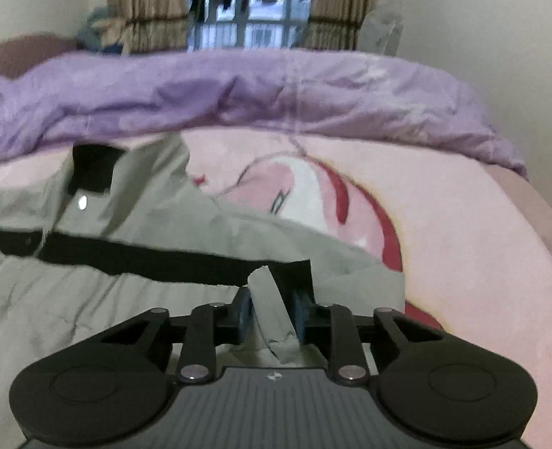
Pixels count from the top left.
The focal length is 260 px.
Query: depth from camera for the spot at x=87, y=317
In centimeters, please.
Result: 11.7 cm
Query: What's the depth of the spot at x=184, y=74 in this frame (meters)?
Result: 0.433 m
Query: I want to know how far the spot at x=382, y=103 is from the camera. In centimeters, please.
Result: 38.6 cm
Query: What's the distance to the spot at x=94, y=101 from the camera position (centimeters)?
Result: 39.4 cm
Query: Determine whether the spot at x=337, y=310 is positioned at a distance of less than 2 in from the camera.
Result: no
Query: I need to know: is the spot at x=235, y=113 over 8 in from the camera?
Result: yes
